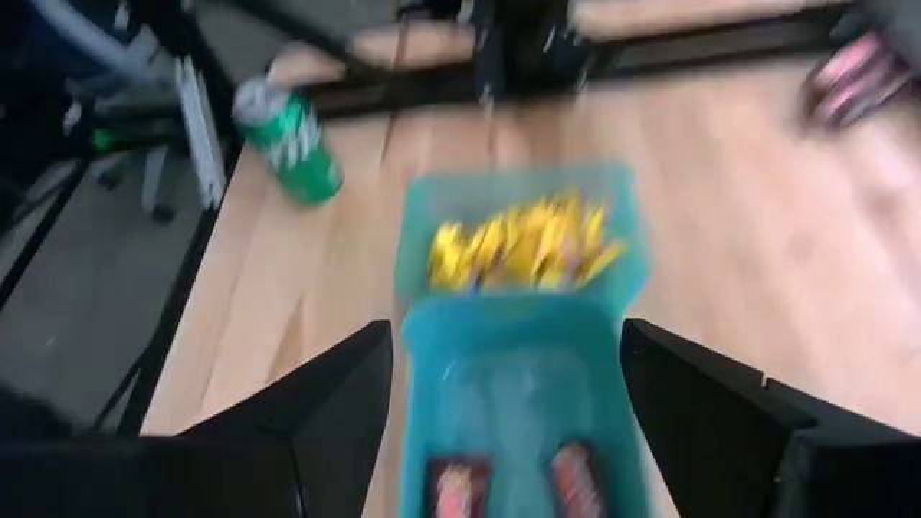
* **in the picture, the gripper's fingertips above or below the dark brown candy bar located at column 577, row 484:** above
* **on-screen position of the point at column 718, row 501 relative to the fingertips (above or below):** below
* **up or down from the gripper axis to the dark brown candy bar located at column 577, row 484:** down
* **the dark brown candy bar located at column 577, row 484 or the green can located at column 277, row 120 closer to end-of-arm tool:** the dark brown candy bar
